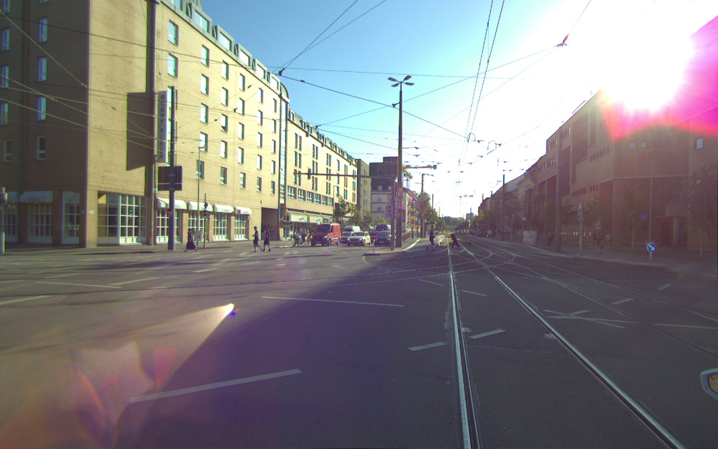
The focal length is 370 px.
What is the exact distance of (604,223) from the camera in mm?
51675

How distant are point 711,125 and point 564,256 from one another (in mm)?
27621

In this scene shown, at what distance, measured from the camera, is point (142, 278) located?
33.8ft

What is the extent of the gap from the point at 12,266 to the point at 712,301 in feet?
67.9

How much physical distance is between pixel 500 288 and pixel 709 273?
1043 cm

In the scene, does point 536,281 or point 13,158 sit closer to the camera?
point 536,281

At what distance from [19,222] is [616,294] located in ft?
120

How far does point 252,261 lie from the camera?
1558 cm

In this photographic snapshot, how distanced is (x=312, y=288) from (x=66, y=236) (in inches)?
1043

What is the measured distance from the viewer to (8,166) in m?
27.8

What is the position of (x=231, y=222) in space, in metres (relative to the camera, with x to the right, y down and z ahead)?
(-14.85, -0.47, 41.88)

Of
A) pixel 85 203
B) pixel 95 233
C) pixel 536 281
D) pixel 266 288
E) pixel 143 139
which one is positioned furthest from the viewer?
pixel 143 139

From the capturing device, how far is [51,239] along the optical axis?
26.4 meters

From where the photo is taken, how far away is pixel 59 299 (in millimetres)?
7379

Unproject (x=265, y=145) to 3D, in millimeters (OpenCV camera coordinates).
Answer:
(-12931, -10580, 49599)

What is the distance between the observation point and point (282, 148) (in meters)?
55.2

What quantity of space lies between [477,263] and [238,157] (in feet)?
115

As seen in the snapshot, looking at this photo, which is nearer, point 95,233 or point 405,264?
point 405,264

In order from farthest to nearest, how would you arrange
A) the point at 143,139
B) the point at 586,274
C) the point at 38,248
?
the point at 143,139, the point at 38,248, the point at 586,274

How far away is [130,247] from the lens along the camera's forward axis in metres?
25.7

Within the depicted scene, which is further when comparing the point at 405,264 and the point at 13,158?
the point at 13,158

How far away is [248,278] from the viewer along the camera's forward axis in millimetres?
10801

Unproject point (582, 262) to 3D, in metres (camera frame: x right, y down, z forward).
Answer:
(10.55, 1.62, 17.59)
